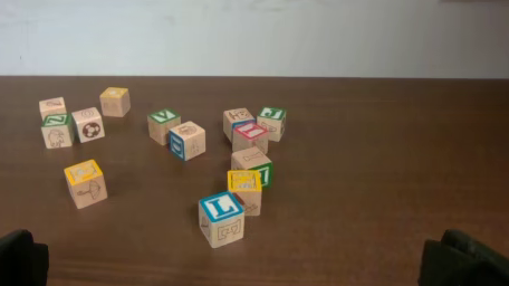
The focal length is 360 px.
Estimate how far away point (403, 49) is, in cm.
59.1
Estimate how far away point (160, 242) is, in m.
0.307
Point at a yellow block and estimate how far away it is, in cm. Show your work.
Pixel: (85, 171)
Opposite edges: (67, 177), (98, 167)
Apparent size = √((98 − 67)² + (177 − 167)²) = 33 px
Real size ≈ 2.9 cm
Depth = focal length × real size ÷ apparent size = 360 × 2.9 ÷ 33 = 31.6 cm
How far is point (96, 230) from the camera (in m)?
0.320
